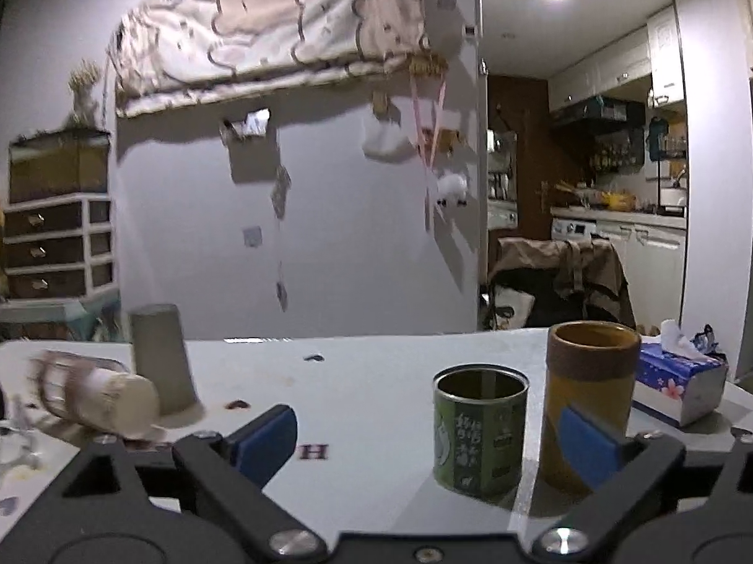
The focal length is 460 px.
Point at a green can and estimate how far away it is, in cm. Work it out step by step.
Location: (490, 462)
Edge pixels: (434, 430), (524, 430)
Span in pixels = 524 - 434 = 90 px
Real span ≈ 6.7 cm
Distance from the camera = focal length × real span / span in pixels = 460 × 6.7 / 90 = 34.2 cm
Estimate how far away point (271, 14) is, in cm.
110.2
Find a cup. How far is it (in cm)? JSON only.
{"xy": [593, 359], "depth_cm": 30.1}
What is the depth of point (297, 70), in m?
1.141
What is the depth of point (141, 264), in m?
1.210
